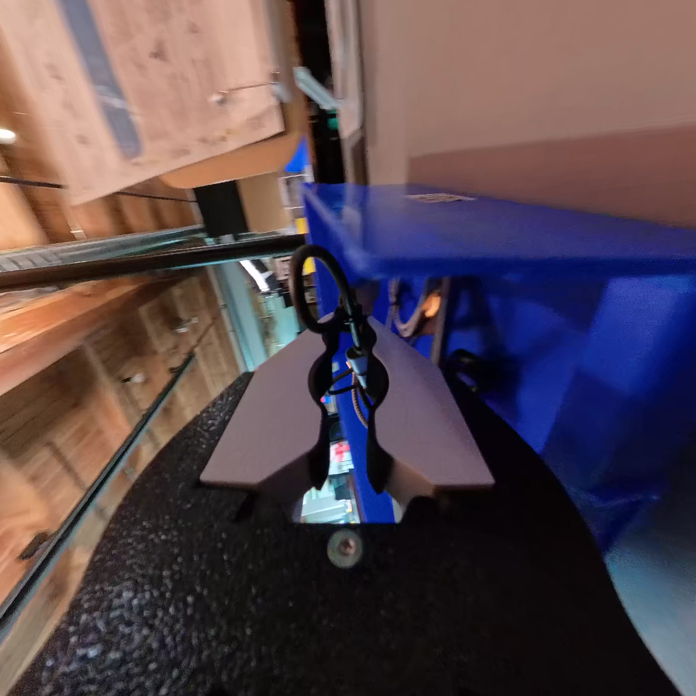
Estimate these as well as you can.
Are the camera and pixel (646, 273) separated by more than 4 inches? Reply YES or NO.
NO
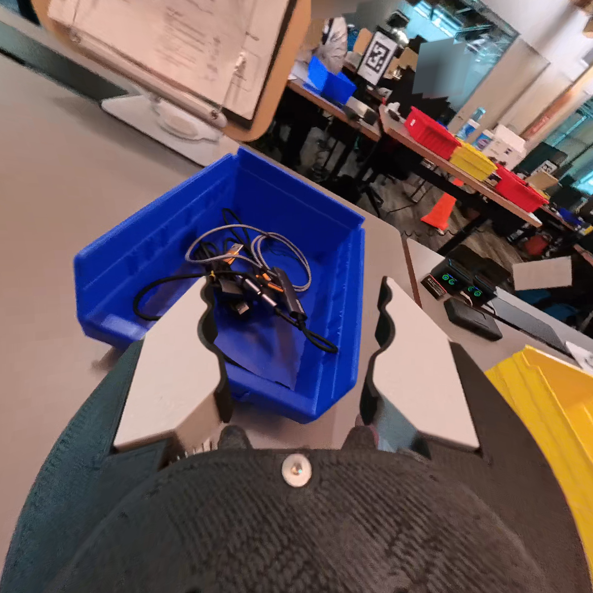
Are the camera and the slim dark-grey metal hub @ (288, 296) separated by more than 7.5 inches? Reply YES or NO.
YES
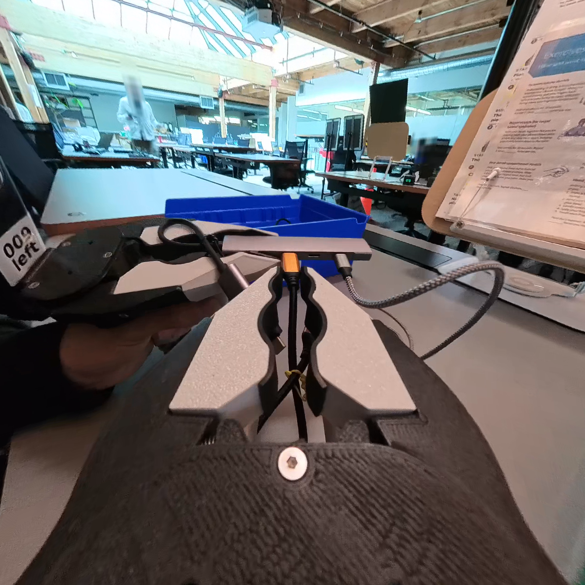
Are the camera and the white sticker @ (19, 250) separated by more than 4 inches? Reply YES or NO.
YES
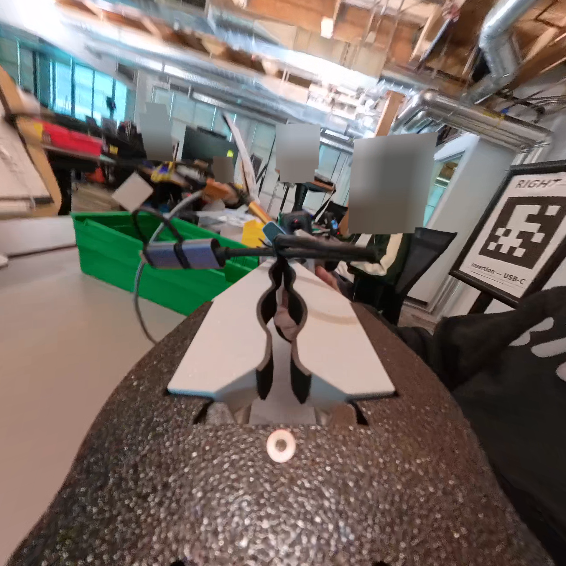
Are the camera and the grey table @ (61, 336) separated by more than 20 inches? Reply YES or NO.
NO
